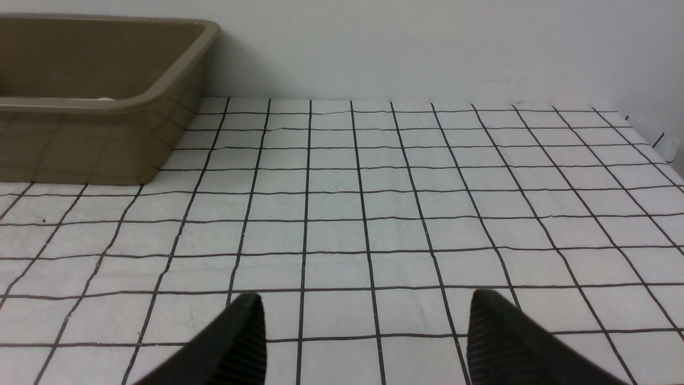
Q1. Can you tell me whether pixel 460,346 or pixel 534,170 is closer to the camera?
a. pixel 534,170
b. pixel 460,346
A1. b

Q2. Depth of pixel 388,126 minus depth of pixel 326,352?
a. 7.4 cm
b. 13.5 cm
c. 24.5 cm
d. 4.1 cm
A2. c

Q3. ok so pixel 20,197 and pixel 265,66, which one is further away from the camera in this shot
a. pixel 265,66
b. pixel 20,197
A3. a

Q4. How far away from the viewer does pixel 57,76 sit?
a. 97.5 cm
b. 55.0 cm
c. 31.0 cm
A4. b

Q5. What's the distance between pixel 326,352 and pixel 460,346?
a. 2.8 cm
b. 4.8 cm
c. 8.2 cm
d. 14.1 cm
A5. c

